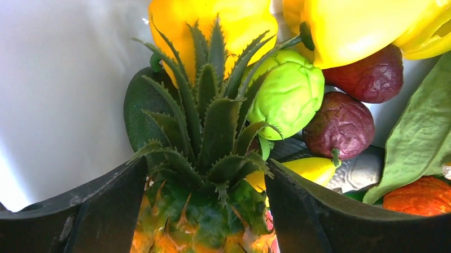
> Tool tip moves 20 cm along its heading. Still short of the food at (368, 79) afterwards? Write 1 for yes and 0 for no.
0
> Ignoring left-right and up-down, how far ahead of the fingers along the gripper's axis is the yellow pepper at (247, 20)?
The yellow pepper at (247, 20): 6.1 cm.
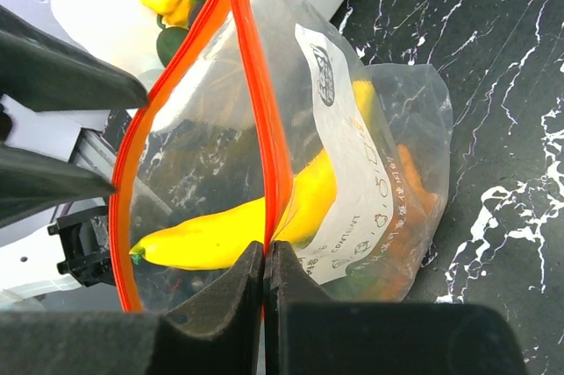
> Tool tip moves 72 cm along its heading. Still short of the green fruit at (171, 38) afterwards? Write 1 for yes and 0 for no.
0
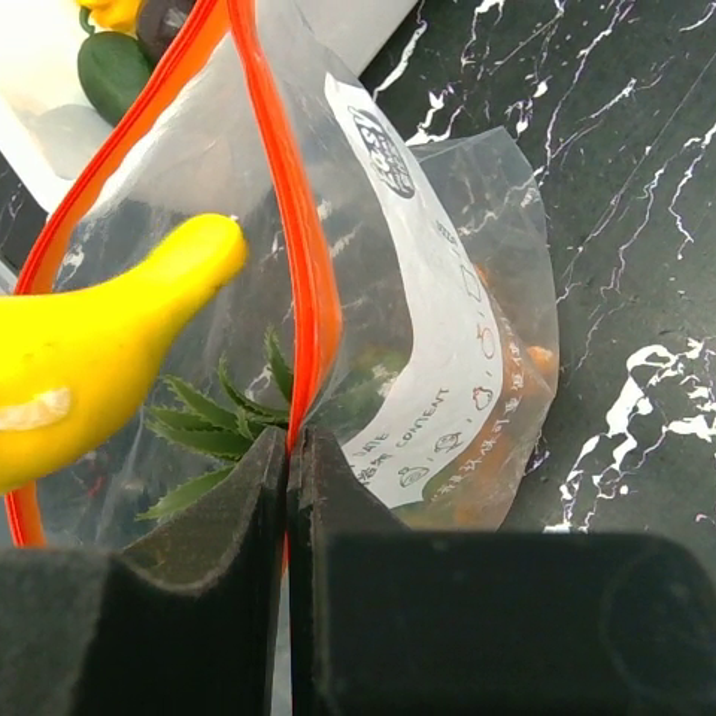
> Tool tip moves 20 cm along its heading. Still short of the green fruit at (114, 67) afterwards? Write 1 for yes and 0 for no.
1
